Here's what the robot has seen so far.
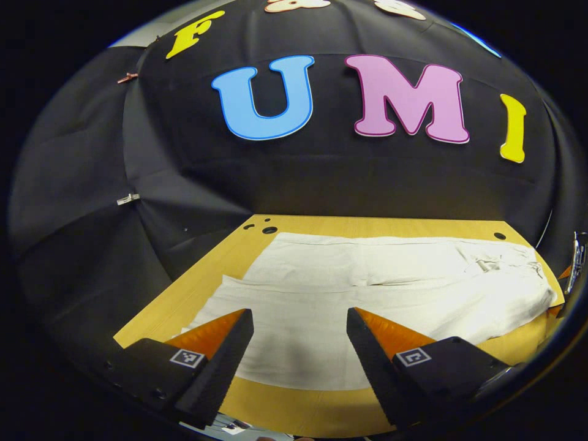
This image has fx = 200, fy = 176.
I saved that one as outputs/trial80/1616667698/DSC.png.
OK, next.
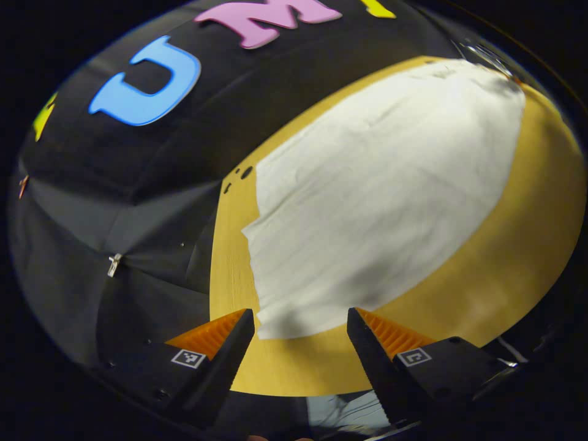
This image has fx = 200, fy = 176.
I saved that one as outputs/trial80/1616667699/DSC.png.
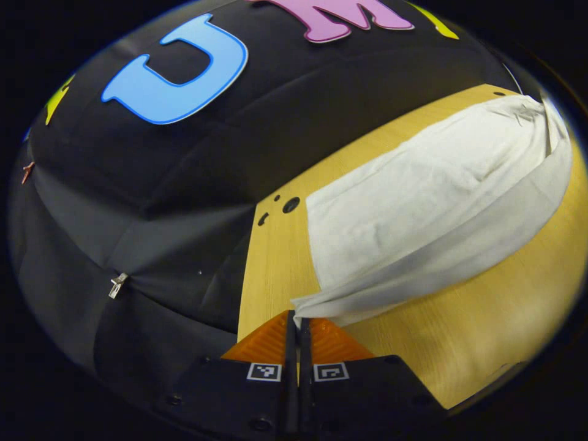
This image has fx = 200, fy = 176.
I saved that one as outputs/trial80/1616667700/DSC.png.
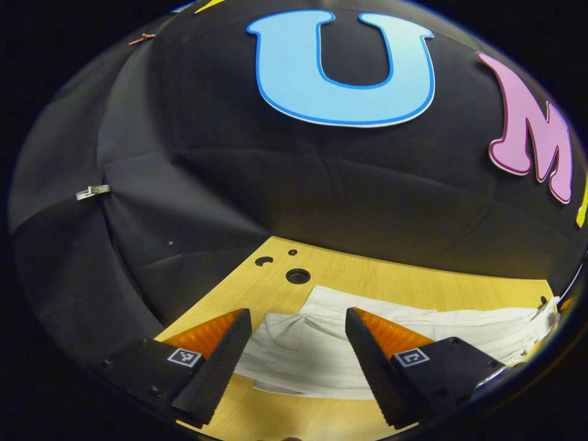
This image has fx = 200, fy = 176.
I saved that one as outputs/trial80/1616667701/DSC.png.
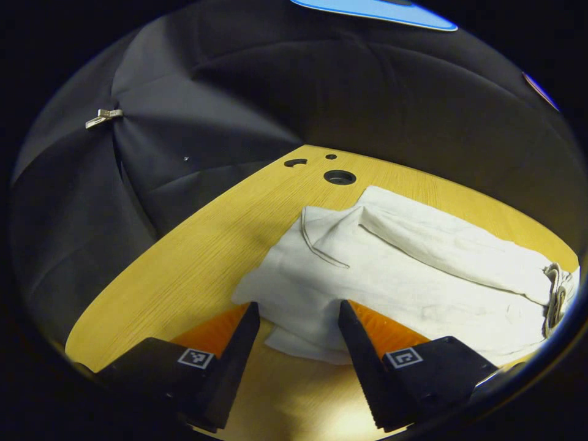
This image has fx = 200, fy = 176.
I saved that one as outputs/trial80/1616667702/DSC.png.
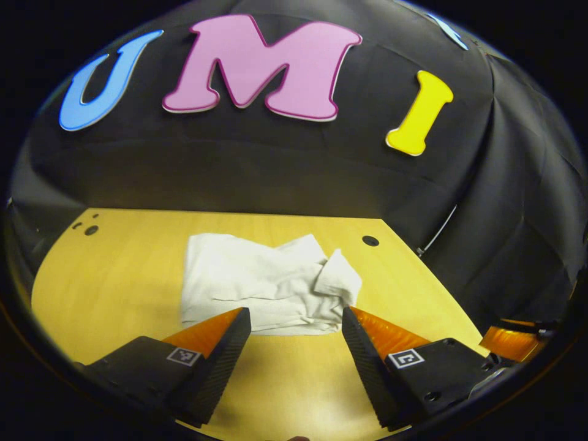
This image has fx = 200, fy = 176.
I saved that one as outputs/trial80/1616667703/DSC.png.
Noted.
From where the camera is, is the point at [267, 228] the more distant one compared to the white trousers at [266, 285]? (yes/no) Yes
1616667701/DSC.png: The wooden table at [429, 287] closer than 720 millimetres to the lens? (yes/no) Yes
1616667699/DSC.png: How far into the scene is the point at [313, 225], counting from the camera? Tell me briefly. Looks like 269 millimetres.
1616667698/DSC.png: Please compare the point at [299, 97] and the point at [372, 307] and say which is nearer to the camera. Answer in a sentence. The point at [372, 307] is closest.
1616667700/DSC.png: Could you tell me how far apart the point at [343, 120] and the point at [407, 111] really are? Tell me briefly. Best guess: 199 millimetres.
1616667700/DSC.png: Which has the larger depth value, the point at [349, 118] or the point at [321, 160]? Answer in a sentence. I'd go with the point at [321, 160].
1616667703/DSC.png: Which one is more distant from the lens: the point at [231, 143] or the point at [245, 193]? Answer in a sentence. I think the point at [245, 193].
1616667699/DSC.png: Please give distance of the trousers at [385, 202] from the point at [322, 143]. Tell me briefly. Roughly 231 millimetres.
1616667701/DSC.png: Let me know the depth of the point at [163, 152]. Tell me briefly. Looks like 426 millimetres.
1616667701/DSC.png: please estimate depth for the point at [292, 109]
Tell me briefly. Looks like 278 millimetres.
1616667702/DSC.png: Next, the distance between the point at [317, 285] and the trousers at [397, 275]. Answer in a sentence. They're about 77 millimetres apart.
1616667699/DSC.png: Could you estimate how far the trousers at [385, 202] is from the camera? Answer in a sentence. I'd estimate 211 millimetres.
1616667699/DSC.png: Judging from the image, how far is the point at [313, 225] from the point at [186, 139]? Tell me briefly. Estimated: 496 millimetres.
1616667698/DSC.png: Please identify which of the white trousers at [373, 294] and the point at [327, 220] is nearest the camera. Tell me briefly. Closer: the white trousers at [373, 294]
